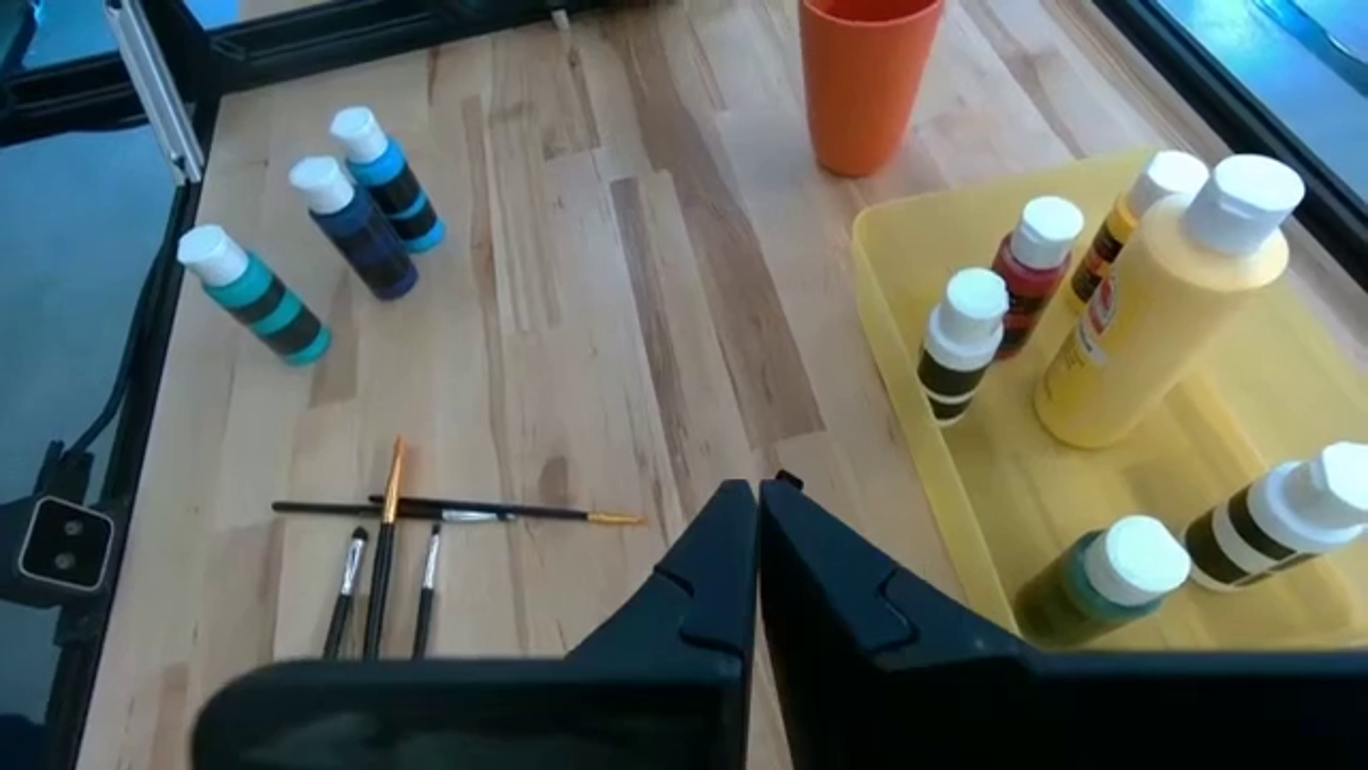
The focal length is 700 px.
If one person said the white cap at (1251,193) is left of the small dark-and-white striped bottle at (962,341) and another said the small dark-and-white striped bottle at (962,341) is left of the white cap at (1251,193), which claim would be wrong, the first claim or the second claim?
The first claim
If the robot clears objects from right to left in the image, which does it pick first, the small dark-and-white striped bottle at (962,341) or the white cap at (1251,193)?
The white cap
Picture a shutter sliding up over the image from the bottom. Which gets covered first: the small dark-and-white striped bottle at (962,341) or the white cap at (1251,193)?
The small dark-and-white striped bottle
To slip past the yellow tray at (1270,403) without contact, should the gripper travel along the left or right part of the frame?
Left
